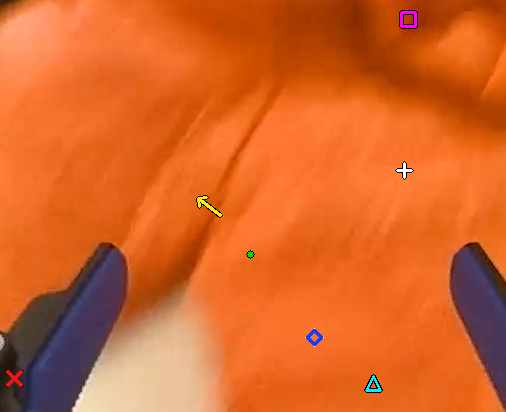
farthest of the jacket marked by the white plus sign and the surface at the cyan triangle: the jacket marked by the white plus sign
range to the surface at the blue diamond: 161mm
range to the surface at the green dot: 182mm
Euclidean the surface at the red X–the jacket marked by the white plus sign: 177mm
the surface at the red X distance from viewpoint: 74mm
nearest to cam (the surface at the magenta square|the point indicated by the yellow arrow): the point indicated by the yellow arrow
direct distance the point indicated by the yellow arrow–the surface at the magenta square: 152mm
